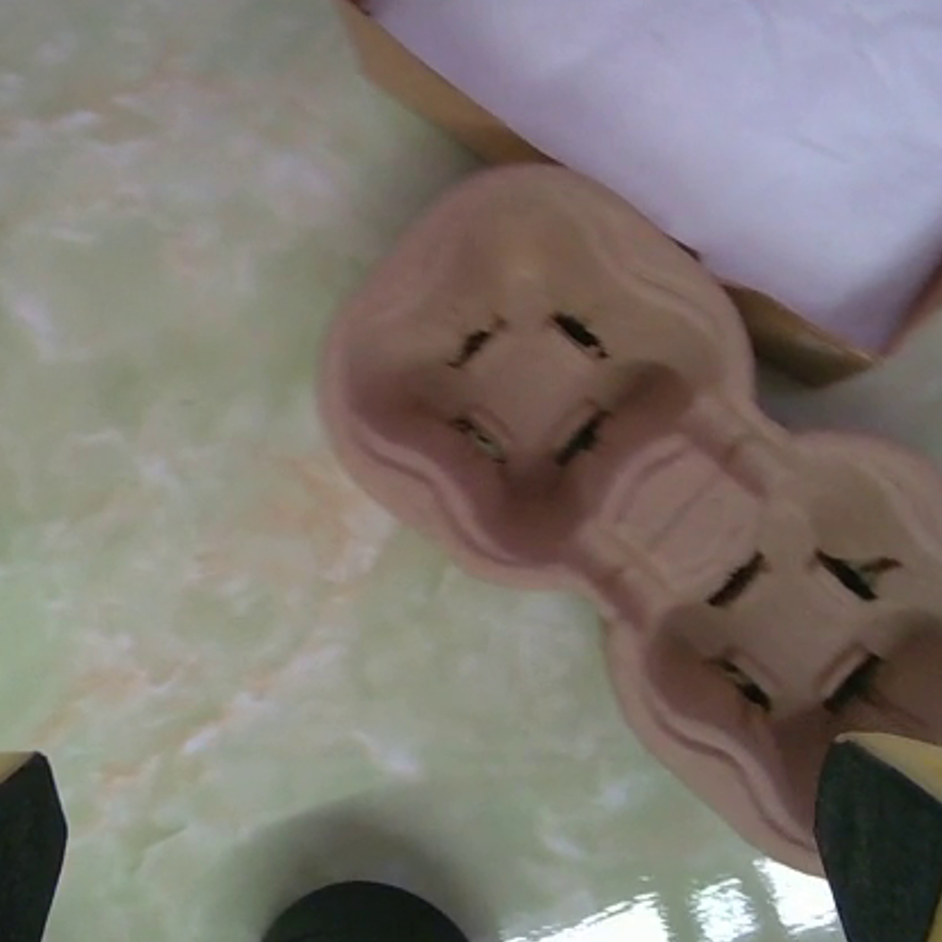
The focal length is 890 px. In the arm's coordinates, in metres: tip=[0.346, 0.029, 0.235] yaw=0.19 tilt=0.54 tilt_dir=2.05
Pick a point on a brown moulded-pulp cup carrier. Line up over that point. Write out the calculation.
Brown moulded-pulp cup carrier: pixel (700, 530)
Going straight down, the gripper lands at: (542, 590)
Error right in the image ≈ 0.045 m
Error up in the image ≈ 0.022 m
Image right, in the arm's axes = (cos(yaw), sin(yaw)) = (cos(0.19), sin(0.19)) = (0.982, 0.189)
Image up, in the arm's axes = (-sin(yaw), cos(yaw)) = (-0.189, 0.982)
Move = error right · image right + error up · image up = 0.045 · (0.982, 0.189) + 0.022 · (-0.189, 0.982) = (0.040, 0.030) m
New position = tip + move = (0.346, 0.029) + (0.040, 0.030) = (0.386, 0.059) m
Length of the move = √(0.040² + 0.030²) = 0.050 m
Lined up before the move (within 0.02 m)? 0.050 ≥ 0.02, so no
